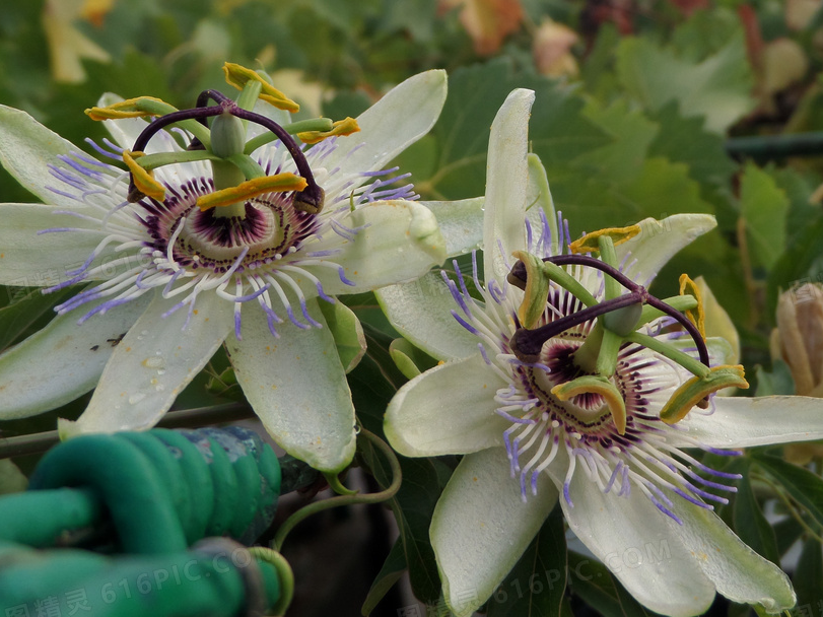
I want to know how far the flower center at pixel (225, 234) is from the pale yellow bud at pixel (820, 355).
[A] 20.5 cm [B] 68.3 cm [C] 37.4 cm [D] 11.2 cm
D

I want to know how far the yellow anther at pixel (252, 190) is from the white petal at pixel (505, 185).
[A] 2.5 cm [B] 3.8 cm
B

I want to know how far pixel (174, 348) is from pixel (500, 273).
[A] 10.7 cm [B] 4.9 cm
B

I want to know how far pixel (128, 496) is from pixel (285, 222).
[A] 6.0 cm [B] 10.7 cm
A

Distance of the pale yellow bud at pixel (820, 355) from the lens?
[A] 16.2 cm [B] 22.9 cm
B

